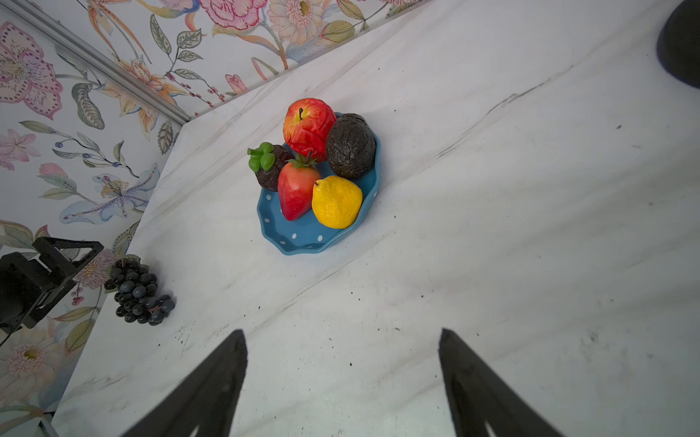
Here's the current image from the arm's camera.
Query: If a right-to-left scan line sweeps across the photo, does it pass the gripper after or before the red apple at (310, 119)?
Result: Before
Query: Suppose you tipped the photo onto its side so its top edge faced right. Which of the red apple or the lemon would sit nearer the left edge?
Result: The lemon
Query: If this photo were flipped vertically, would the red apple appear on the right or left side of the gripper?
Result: Left
